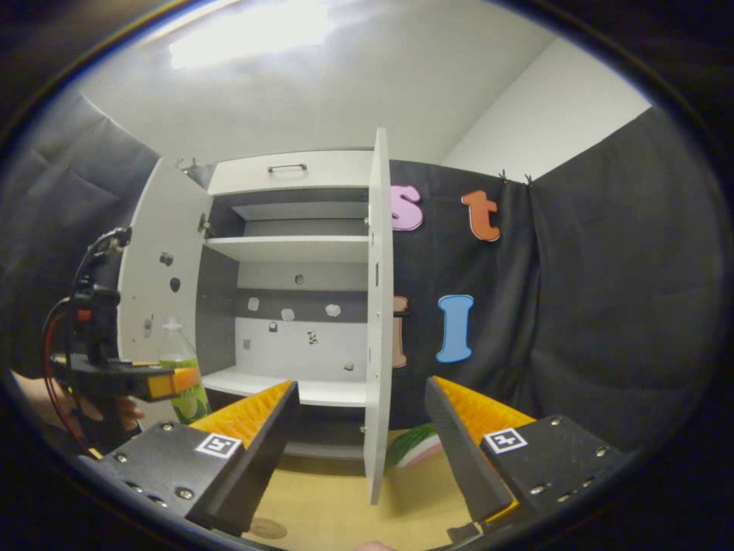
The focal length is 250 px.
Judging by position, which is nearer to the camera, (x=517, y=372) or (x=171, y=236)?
(x=171, y=236)

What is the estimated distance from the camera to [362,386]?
2.266 ft

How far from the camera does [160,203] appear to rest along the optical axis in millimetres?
365

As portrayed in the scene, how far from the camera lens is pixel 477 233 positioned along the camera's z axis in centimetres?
97.4

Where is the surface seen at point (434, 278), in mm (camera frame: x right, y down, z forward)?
(266, 15, 936)

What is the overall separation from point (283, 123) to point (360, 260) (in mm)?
1924

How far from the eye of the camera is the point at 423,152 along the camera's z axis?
227.9cm

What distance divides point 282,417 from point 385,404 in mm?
217

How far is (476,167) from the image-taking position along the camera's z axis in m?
1.650

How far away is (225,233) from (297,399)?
0.736 m

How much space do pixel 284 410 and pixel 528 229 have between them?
4.165 ft

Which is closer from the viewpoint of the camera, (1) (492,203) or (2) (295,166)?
(2) (295,166)

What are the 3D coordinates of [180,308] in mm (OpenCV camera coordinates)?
(-450, 88, 460)

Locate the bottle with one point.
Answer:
[189,405]

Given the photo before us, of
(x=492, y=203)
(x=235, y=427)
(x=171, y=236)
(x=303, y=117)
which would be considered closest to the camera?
(x=235, y=427)

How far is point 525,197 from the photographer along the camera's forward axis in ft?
3.421

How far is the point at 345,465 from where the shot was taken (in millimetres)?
487

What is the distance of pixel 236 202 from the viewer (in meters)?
0.665
